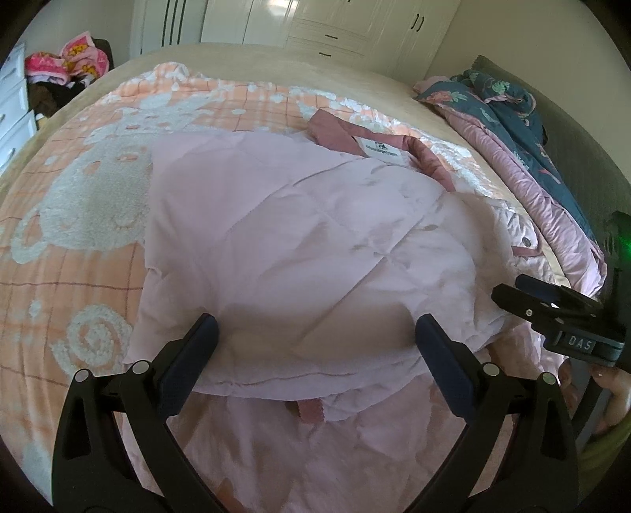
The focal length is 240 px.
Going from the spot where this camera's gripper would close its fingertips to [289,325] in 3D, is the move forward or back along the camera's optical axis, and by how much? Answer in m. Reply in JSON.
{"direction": "back", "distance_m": 0.028}

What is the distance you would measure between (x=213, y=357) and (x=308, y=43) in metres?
2.553

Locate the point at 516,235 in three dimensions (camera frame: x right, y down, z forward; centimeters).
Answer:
(25.2, -2.0, 22.7)

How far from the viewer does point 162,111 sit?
0.934 feet

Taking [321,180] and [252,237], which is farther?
[321,180]

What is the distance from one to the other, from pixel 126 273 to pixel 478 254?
0.287 m

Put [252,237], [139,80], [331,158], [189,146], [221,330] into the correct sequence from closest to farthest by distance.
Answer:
[221,330]
[252,237]
[189,146]
[331,158]
[139,80]

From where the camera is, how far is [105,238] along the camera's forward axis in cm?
15.3

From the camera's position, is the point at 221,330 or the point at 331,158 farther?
the point at 331,158

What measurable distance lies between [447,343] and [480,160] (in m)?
0.922

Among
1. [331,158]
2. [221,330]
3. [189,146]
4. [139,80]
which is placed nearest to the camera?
[221,330]

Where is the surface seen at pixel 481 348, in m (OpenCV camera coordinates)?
(0.154, 0.089, 0.173)

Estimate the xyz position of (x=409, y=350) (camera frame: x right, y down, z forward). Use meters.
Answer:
(0.047, 0.049, 0.107)

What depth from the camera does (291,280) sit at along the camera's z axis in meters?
0.113

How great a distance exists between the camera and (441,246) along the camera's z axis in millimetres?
151

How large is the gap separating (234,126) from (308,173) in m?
0.228

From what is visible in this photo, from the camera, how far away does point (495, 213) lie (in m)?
0.228

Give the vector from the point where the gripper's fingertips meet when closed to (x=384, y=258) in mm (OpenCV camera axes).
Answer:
(38, -31, 0)

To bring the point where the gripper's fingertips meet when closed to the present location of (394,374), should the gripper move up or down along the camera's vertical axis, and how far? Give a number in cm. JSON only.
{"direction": "down", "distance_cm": 2.7}

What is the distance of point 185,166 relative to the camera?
0.450 feet

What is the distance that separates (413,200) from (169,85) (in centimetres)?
46.5

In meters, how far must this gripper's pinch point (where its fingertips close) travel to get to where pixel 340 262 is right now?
0.033

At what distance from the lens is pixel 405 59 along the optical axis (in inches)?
73.68

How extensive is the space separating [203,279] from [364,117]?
0.470 m

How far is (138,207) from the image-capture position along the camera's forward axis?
0.598ft

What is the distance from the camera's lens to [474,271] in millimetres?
156

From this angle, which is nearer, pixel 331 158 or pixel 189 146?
pixel 189 146
